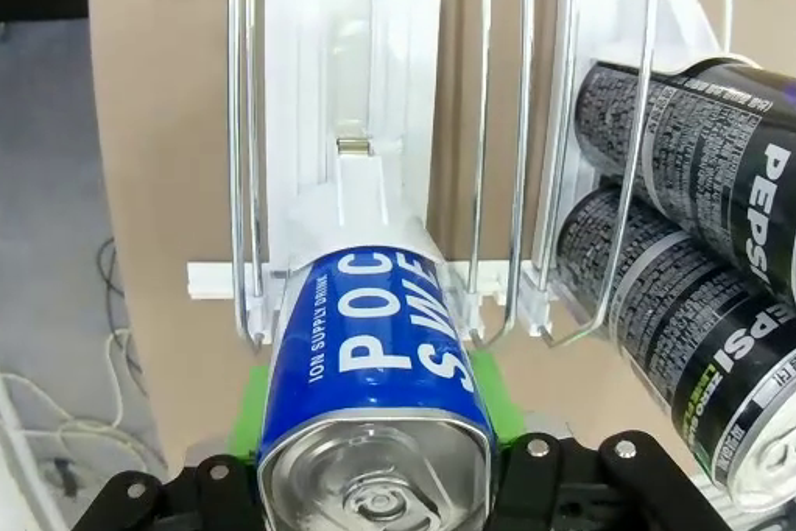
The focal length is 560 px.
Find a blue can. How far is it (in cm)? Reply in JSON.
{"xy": [377, 438], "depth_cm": 10.0}
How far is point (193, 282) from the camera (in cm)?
24.0
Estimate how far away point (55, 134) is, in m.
1.092
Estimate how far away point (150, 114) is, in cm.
21.4
